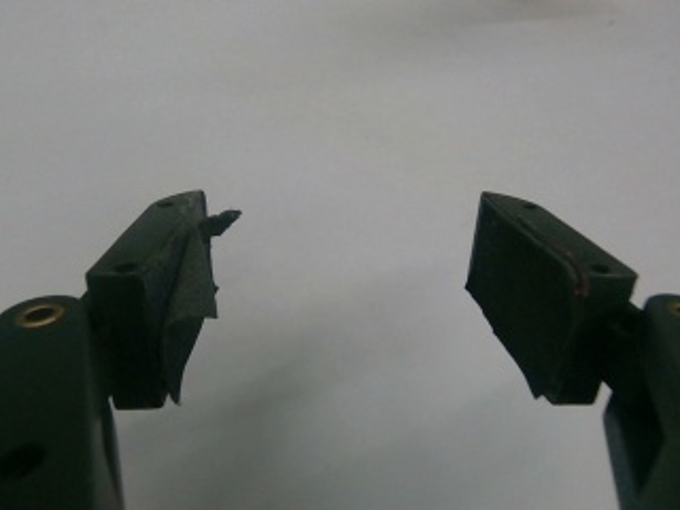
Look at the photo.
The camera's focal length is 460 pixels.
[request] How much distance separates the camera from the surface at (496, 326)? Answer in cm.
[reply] Approximately 10.3 cm.
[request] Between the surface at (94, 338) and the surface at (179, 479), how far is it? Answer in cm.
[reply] Approximately 5.5 cm.
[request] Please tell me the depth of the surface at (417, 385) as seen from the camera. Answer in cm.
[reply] 13.8 cm, roughly.
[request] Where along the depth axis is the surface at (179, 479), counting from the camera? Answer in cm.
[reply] I'd estimate 10.8 cm.
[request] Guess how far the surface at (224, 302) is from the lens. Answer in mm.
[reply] About 140 mm from the camera.
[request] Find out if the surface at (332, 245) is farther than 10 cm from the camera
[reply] Yes
